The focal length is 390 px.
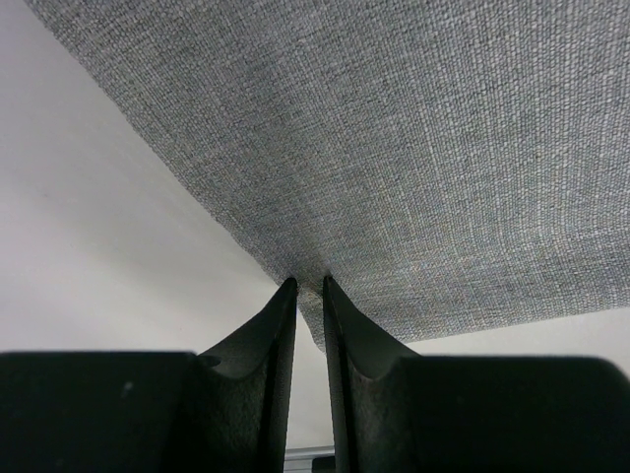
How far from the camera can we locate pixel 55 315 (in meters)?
0.18

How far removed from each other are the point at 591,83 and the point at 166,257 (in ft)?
0.45

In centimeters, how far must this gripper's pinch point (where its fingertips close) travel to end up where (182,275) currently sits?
4.9

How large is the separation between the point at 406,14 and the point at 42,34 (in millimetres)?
82

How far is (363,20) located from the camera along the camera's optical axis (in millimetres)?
80

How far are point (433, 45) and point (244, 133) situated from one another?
0.05m

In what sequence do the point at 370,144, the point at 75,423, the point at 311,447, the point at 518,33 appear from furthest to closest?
the point at 311,447
the point at 370,144
the point at 518,33
the point at 75,423

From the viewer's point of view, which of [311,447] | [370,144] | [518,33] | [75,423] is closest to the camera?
[75,423]

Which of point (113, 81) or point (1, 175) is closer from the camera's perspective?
point (113, 81)

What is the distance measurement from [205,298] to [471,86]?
12.5cm

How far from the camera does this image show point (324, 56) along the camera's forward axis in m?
0.09

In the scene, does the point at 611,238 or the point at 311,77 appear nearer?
the point at 311,77

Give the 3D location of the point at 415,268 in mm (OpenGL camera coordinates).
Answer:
(36, -11, -138)

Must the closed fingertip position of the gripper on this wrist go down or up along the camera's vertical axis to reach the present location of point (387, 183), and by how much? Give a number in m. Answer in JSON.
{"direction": "up", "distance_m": 0.034}

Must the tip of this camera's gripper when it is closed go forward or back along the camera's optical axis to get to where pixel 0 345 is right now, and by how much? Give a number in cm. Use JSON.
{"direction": "forward", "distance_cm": 6.0}

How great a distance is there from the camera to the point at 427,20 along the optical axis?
79 millimetres

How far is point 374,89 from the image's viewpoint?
90mm

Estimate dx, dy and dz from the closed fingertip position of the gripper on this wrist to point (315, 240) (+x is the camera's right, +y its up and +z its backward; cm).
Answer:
(0.3, 1.7, 1.9)

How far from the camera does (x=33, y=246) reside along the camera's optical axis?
5.72 inches

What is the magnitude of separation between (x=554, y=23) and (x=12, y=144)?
0.14 meters

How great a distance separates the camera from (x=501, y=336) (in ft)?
0.54

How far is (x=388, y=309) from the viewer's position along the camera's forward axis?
6.16 inches

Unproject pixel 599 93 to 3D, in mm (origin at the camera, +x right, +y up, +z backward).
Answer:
(66, 34, -88)

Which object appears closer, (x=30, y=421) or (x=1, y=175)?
(x=30, y=421)

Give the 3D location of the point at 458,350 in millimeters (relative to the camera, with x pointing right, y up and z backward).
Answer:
(65, -51, -177)

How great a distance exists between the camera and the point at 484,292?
0.14 m
